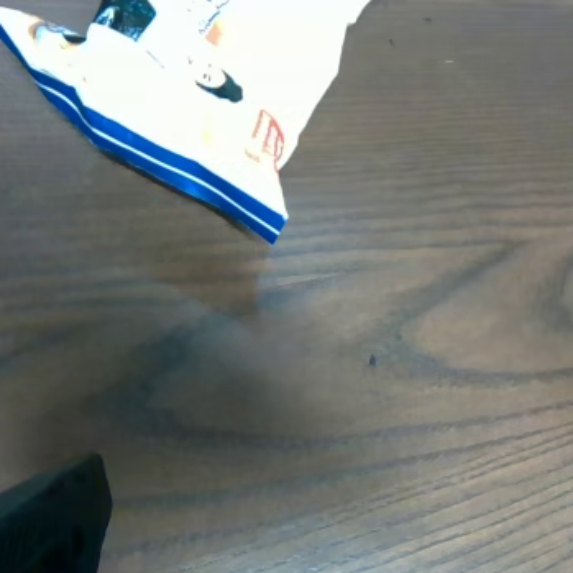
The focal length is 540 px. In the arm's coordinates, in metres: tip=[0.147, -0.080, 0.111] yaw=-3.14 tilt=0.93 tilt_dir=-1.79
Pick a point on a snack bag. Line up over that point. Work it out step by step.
Snack bag: pixel (189, 81)
Where the gripper would land: (265, 515)
Gap right in the image ≈ -0.048 m
Gap up in the image ≈ 0.138 m
Image right, in the arm's axes = (cos(yaw), sin(yaw)) = (cos(-3.14), sin(-3.14)) = (-1.000, -0.002)
Image up, in the arm's axes = (-sin(yaw), cos(yaw)) = (0.002, -1.000)
Move = gap right × image right + gap up × image up = -0.048 × (-1.000, -0.002) + 0.138 × (0.002, -1.000) = (0.048, -0.138) m
Goal = tip + move = (0.147, -0.080) + (0.048, -0.138) = (0.195, -0.218) m
Distance to move = √(0.048² + (-0.138)²) = 0.146 m
Lined up before moving (within 0.02 m)? 0.146 ≥ 0.02, so no
